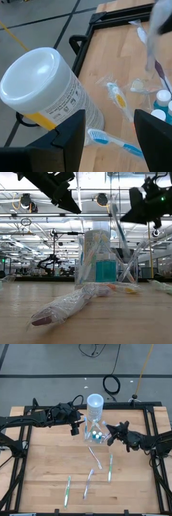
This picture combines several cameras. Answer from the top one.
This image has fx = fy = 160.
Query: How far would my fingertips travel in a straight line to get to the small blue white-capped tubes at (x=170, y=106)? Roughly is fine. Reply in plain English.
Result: The distance separating the small blue white-capped tubes at (x=170, y=106) from the fingertips is 172 mm.
